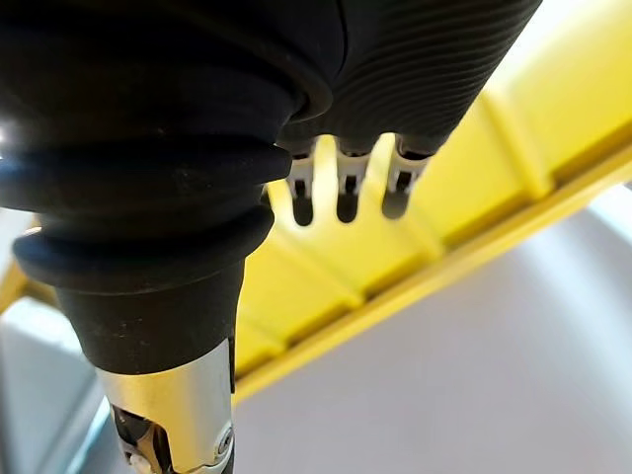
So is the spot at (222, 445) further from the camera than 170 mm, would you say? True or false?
false
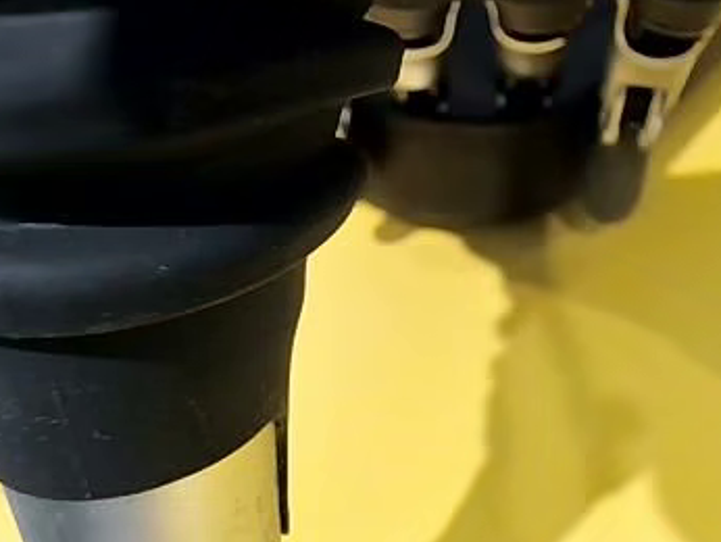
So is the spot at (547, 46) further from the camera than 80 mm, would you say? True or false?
true
